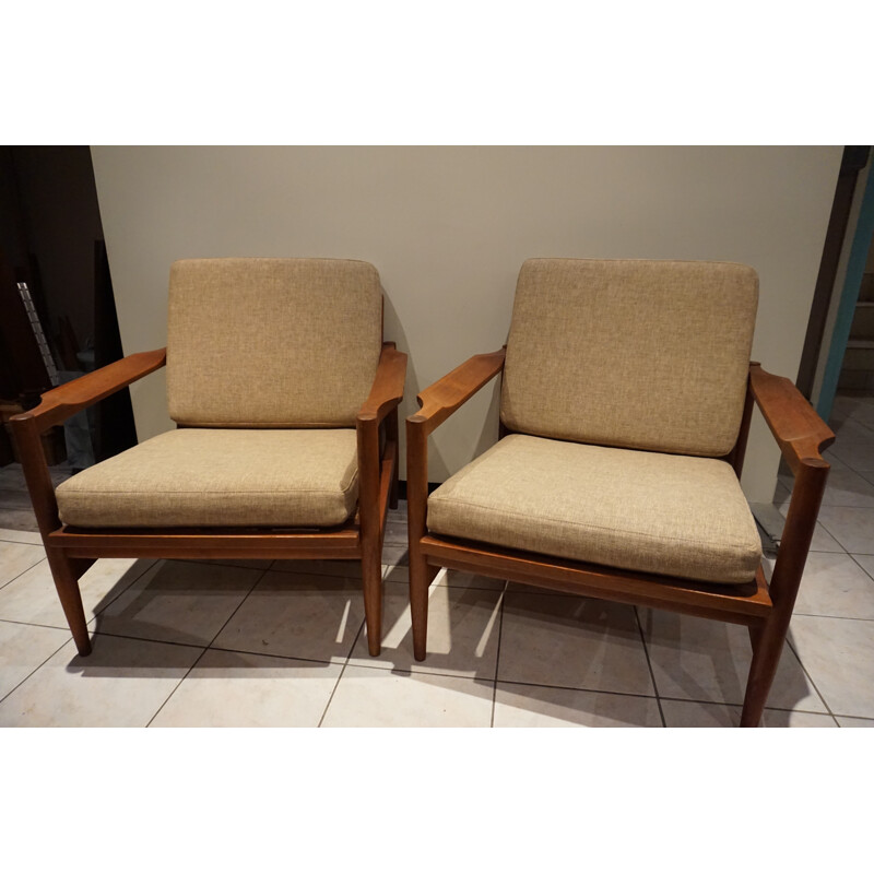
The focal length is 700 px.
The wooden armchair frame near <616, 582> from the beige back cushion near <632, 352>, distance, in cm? ~52 cm
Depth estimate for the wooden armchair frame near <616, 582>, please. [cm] ~113 cm
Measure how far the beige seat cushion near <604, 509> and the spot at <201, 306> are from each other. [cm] ~101 cm
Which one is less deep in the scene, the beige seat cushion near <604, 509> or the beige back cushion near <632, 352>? The beige seat cushion
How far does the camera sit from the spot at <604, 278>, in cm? ~145 cm
